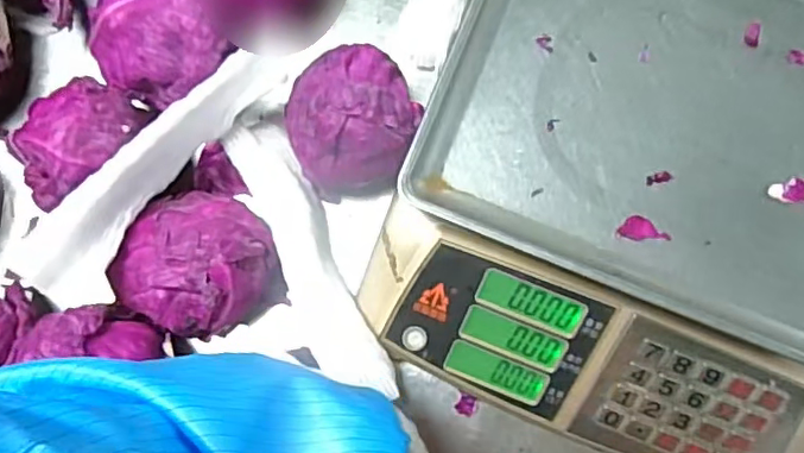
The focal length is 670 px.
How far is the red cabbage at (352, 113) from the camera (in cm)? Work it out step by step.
Opposite edges: (352, 44), (352, 198)
True span ≈ 11.2 cm
Apparent span = 198 − 44 = 154 px
Depth = focal length × true span / apparent span = 670 × 11.2 / 154 = 48.7 cm
